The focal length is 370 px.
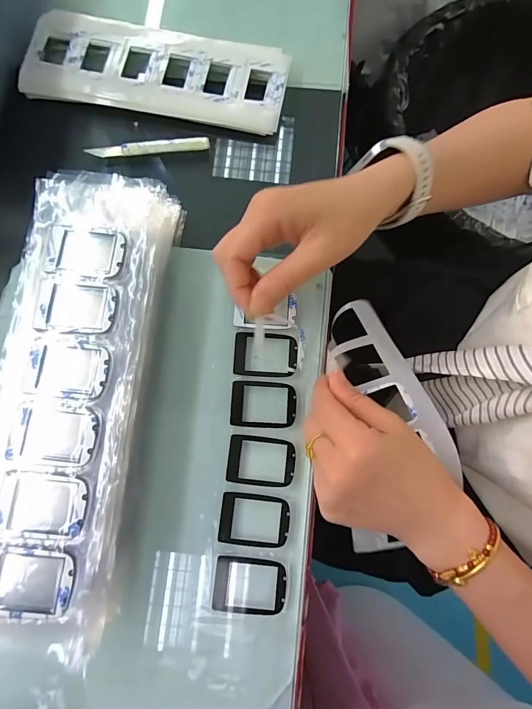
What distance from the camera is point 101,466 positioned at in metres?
0.229

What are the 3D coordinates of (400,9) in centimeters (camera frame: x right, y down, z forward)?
(26.2, -66.9, 72.6)

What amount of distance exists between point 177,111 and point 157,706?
1.537ft

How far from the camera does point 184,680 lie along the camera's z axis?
0.259 m

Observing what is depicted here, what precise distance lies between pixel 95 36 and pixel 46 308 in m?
0.283

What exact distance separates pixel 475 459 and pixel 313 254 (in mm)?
218

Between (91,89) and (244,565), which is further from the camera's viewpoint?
(91,89)

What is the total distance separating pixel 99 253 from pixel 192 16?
55.8 cm

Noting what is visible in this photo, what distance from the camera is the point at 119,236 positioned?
0.853 ft

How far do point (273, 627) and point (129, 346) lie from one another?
8.66 inches

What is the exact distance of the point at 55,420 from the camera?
0.233 m

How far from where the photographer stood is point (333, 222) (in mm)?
229

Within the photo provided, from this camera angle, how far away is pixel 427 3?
2.417 feet

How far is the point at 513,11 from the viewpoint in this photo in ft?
2.220

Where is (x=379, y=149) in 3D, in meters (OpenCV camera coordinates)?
(0.080, -0.145, 0.263)

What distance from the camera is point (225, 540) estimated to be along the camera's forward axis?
0.274 m

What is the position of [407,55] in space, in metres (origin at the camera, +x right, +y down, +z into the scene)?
(0.236, -0.499, 0.622)

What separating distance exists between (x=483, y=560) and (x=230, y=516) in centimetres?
16.7

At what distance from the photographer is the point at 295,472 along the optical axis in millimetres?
286

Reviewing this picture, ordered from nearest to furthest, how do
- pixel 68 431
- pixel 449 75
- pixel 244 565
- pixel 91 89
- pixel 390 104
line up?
1. pixel 68 431
2. pixel 244 565
3. pixel 91 89
4. pixel 390 104
5. pixel 449 75

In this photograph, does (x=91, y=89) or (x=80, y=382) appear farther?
(x=91, y=89)

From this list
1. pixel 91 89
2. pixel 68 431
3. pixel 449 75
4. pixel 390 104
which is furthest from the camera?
pixel 449 75

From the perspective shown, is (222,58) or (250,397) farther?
(222,58)
